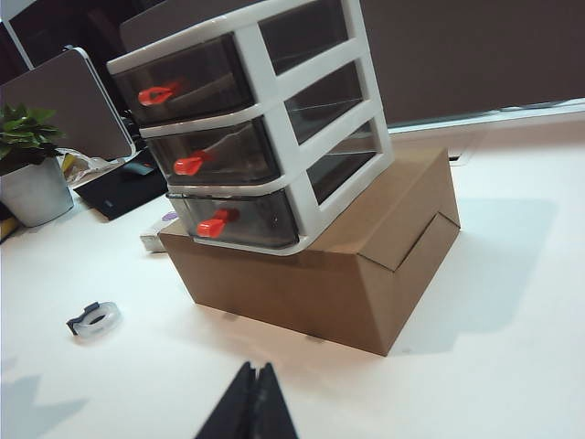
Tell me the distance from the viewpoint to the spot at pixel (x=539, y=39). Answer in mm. 532 millimeters
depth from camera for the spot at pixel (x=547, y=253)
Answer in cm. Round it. 35 centimeters
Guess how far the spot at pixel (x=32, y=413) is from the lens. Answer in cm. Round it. 38 centimeters
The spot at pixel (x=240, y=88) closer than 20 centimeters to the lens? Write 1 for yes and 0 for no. 0
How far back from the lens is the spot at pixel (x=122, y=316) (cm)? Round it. 48 centimeters
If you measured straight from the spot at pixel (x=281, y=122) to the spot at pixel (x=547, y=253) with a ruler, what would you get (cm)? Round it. 25 centimeters
